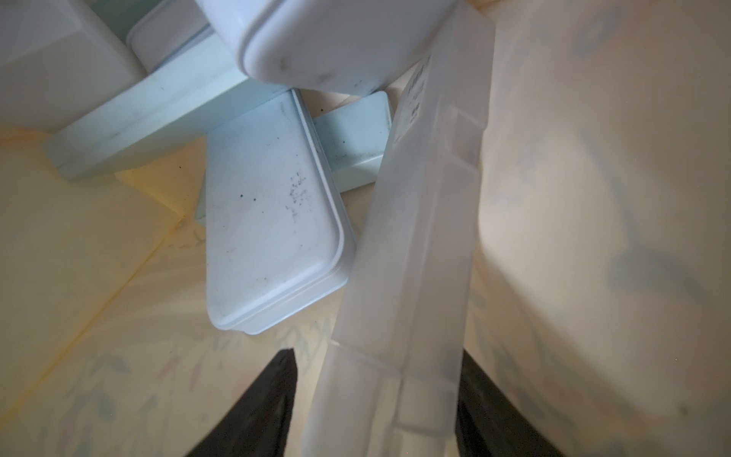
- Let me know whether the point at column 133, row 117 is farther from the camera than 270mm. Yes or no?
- No.
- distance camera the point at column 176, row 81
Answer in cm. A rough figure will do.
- 16cm.
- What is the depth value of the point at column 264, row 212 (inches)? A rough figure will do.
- 7in.
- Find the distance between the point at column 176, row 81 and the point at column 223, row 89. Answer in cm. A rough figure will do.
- 3cm.
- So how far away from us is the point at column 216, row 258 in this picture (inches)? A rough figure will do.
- 7in.
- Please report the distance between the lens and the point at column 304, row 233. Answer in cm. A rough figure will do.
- 16cm.
